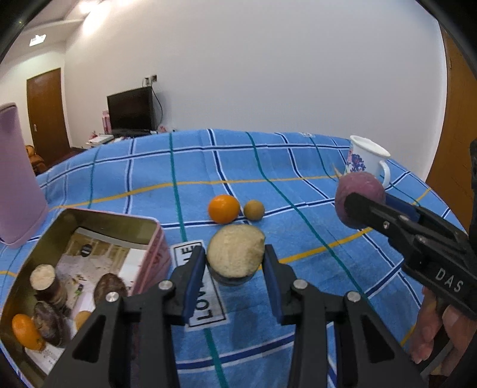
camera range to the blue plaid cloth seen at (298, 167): 0.352 meters
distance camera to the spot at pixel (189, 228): 0.214 meters
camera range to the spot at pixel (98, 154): 0.273 meters
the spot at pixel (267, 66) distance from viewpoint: 0.988 meters
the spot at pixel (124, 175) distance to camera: 0.262 meters
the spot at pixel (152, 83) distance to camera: 1.334 meters
